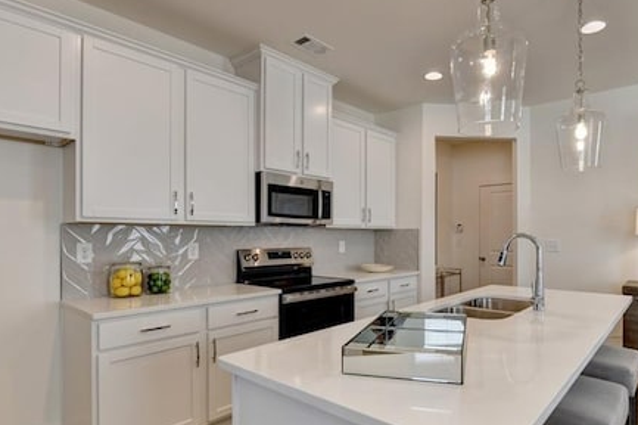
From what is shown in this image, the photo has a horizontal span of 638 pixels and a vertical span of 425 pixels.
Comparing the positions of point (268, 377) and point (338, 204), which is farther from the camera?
point (338, 204)

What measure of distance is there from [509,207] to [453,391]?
4985 mm

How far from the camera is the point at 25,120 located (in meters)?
2.23

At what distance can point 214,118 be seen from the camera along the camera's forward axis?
291cm

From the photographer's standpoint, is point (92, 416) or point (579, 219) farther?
point (579, 219)

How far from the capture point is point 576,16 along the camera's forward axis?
2430 mm

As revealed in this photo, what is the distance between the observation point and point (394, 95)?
402 centimetres

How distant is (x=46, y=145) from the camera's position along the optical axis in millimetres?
2593

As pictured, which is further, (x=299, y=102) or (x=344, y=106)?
(x=344, y=106)

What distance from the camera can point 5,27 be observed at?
2.20 m

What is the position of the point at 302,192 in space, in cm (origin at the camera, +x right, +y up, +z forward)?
(-11, 16, 337)

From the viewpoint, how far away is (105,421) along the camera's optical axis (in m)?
2.19

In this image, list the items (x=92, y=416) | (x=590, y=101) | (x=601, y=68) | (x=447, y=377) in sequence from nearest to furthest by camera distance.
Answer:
1. (x=447, y=377)
2. (x=92, y=416)
3. (x=601, y=68)
4. (x=590, y=101)

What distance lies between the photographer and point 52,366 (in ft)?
8.41

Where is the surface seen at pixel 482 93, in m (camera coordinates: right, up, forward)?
(0.68, 0.49, 1.64)

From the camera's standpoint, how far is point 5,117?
2183 mm

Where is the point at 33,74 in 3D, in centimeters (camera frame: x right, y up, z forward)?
(-139, 68, 226)

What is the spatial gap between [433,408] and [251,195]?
2362 mm

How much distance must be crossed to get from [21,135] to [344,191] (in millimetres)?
2311

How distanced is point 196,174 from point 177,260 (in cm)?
65

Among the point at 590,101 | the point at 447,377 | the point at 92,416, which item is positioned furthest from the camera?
the point at 590,101

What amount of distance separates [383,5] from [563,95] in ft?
8.17

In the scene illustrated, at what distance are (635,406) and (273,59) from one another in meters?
3.16
